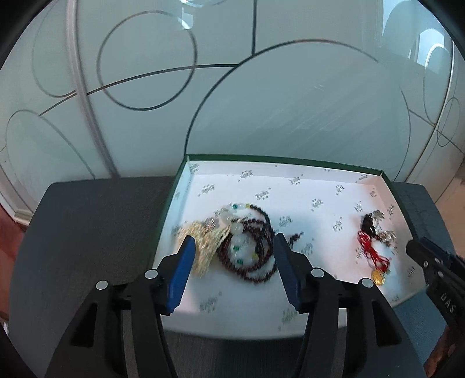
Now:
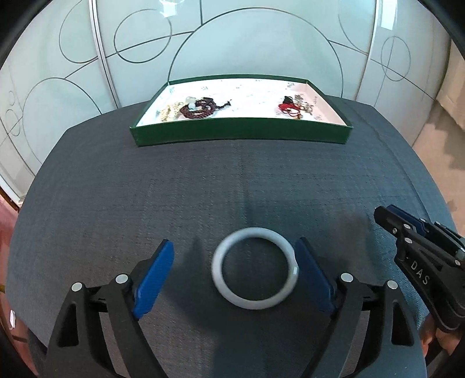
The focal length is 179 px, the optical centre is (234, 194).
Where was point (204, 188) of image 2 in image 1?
out of view
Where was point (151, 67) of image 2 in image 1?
[159, 121]
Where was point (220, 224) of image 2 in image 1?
out of view
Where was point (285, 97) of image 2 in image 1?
[364, 217]
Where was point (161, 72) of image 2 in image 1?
[175, 131]
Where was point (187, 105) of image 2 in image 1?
[230, 238]
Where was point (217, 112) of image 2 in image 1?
hidden
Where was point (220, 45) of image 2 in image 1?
[278, 99]
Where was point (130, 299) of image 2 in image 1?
on the gripper
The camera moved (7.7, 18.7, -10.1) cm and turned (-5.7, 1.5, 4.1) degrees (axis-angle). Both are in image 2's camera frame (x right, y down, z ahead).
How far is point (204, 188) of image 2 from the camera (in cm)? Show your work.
Same point in image 1: out of view, so can't triangulate
Depth by eye ≈ 18.6 cm
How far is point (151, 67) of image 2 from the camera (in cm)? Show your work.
Same point in image 1: (159, 121)
Lens distortion: too large to triangulate
Depth by eye ≈ 31.8 cm
